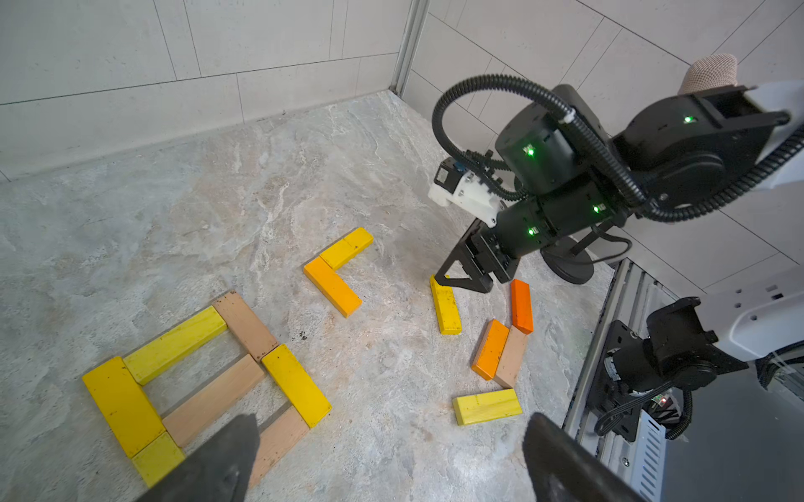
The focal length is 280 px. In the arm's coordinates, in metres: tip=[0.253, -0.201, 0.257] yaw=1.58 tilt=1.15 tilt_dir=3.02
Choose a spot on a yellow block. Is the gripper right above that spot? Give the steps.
Yellow block: at (168, 349)
Where the gripper would land: (325, 472)
Gap right in the picture ≈ -0.174 m
Gap up in the picture ≈ 0.096 m
Picture right, in the arm's axes = (cos(yaw), sin(yaw)) = (cos(1.58), sin(1.58)) = (-0.009, 1.000)
Picture up, in the arm's axes = (-sin(yaw), cos(yaw)) = (-1.000, -0.009)
Move = gap right × picture right + gap up × picture up = -0.174 × (-0.009, 1.000) + 0.096 × (-1.000, -0.009) = (-0.094, -0.175) m
Goal = tip + move = (0.253, -0.201) + (-0.094, -0.175) = (0.159, -0.376) m
Length of the move = √((-0.094)² + (-0.175)²) = 0.199 m
Lined up (within 0.02 m)? 0.199 ≥ 0.02, so no
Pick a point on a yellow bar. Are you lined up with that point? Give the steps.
Yellow bar: at (121, 400)
Where the gripper would land: (325, 472)
Gap right in the picture ≈ -0.195 m
Gap up in the picture ≈ 0.049 m
Picture right, in the arm's axes = (cos(yaw), sin(yaw)) = (cos(1.58), sin(1.58)) = (-0.009, 1.000)
Picture up, in the arm's axes = (-sin(yaw), cos(yaw)) = (-1.000, -0.009)
Move = gap right × picture right + gap up × picture up = -0.195 × (-0.009, 1.000) + 0.049 × (-1.000, -0.009) = (-0.047, -0.195) m
Goal = tip + move = (0.253, -0.201) + (-0.047, -0.195) = (0.206, -0.396) m
Length of the move = √((-0.047)² + (-0.195)²) = 0.201 m
Lined up (within 0.02 m)? 0.201 ≥ 0.02, so no
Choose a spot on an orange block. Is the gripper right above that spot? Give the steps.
Orange block: at (495, 335)
Where the gripper would land: (325, 472)
Gap right in the picture ≈ 0.225 m
Gap up in the picture ≈ 0.156 m
Picture right, in the arm's axes = (cos(yaw), sin(yaw)) = (cos(1.58), sin(1.58)) = (-0.009, 1.000)
Picture up, in the arm's axes = (-sin(yaw), cos(yaw)) = (-1.000, -0.009)
Move = gap right × picture right + gap up × picture up = 0.225 × (-0.009, 1.000) + 0.156 × (-1.000, -0.009) = (-0.158, 0.224) m
Goal = tip + move = (0.253, -0.201) + (-0.158, 0.224) = (0.095, 0.023) m
Length of the move = √((-0.158)² + 0.224²) = 0.274 m
Lined up (within 0.02 m)? 0.274 ≥ 0.02, so no
